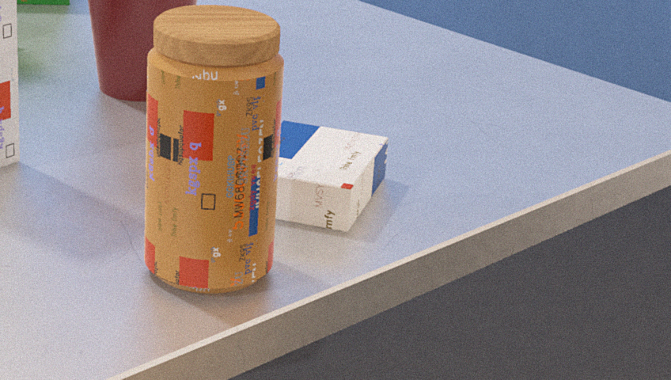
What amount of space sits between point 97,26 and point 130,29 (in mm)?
29

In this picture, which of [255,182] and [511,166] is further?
[511,166]

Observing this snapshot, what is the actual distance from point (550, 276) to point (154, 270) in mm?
2228

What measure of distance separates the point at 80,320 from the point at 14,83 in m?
0.221

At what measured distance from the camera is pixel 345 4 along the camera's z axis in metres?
1.305

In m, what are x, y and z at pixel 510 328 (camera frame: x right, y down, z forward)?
(0.334, 0.265, 2.700)

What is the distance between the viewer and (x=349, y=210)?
83.9 centimetres

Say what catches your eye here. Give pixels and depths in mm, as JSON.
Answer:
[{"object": "jar", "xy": [212, 146], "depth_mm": 721}]

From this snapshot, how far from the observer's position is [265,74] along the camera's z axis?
2.361 feet

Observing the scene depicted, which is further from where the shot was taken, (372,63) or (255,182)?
(372,63)

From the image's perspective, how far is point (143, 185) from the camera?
888 millimetres

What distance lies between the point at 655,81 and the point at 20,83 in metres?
2.540

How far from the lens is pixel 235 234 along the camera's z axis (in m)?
0.745

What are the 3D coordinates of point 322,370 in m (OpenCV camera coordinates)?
(-0.023, 0.320, 2.509)

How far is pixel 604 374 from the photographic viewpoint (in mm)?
2564

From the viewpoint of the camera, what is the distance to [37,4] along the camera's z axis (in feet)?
4.053

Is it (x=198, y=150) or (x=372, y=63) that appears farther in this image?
(x=372, y=63)

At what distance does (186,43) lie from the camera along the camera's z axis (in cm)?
70.6
